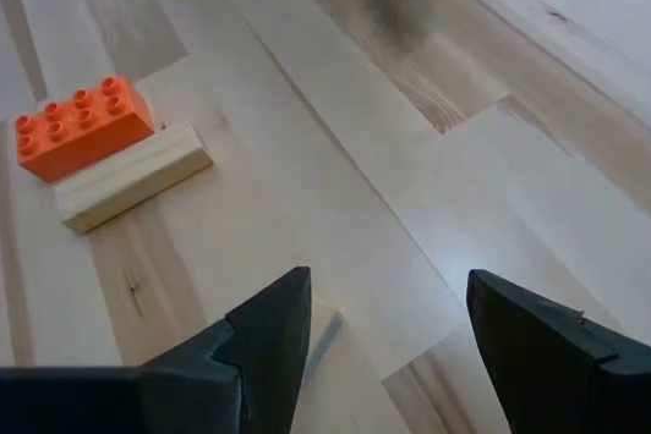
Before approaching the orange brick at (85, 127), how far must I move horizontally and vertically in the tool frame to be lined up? Left by 15.3cm, up by 2.7cm.
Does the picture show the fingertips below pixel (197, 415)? No.
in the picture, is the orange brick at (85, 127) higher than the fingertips Yes.
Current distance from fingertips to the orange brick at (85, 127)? 19.1cm.
